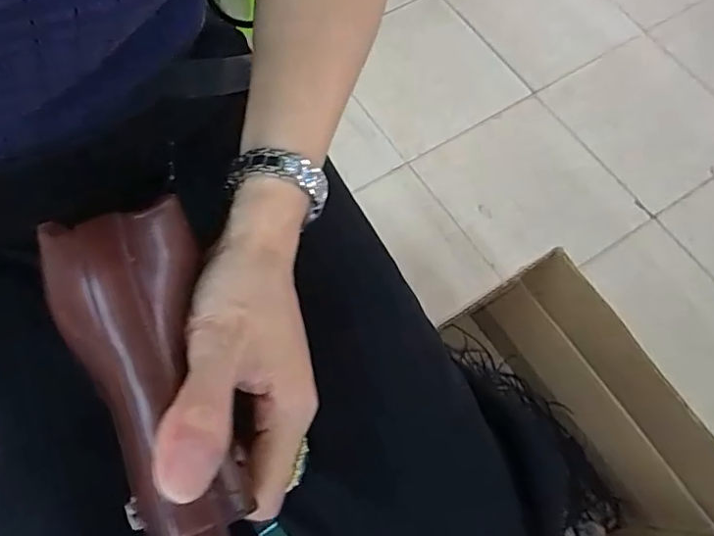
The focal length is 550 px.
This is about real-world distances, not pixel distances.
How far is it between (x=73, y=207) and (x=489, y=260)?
1035 mm

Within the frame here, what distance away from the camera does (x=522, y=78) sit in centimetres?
149.4

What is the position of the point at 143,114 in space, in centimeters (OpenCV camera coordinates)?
(-13.4, -9.6, 32.1)

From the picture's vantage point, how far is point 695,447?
0.822m

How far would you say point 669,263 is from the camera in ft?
4.459

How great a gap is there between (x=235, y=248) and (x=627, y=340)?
2.422ft

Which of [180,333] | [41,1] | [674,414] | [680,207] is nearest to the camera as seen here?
[41,1]

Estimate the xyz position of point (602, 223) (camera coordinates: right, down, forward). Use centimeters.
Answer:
(54.7, -10.8, 137.9)

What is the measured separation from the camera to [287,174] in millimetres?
257

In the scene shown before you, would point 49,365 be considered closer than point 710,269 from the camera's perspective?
Yes

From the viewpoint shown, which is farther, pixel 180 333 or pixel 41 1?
pixel 180 333

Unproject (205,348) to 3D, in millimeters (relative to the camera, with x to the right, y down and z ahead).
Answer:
(-60, 31, 208)

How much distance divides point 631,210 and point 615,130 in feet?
0.796

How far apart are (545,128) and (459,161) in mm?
264

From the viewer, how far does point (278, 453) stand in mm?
226

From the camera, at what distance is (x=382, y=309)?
0.326 metres

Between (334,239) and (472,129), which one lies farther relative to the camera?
(472,129)

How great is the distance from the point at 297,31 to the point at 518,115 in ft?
4.149

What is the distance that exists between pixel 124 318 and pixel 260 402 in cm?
6.7

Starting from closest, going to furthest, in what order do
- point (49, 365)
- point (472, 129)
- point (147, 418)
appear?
point (147, 418) < point (49, 365) < point (472, 129)

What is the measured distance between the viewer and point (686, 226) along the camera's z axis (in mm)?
1485

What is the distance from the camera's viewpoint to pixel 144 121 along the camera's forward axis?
0.324 m

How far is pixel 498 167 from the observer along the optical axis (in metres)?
1.365
